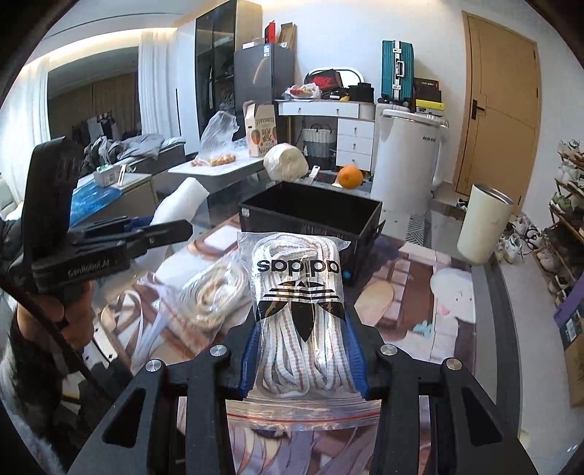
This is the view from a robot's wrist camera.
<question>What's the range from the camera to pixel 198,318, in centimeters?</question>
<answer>I'd estimate 20.4 cm.</answer>
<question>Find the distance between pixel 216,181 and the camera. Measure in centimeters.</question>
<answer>That's 100.7 cm.</answer>
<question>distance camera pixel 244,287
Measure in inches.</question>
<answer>9.3 in or so.</answer>
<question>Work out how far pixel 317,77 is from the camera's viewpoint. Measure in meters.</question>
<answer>1.807 m or so.</answer>
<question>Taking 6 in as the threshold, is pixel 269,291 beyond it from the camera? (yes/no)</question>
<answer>no</answer>
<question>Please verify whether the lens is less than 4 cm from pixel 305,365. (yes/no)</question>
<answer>no</answer>
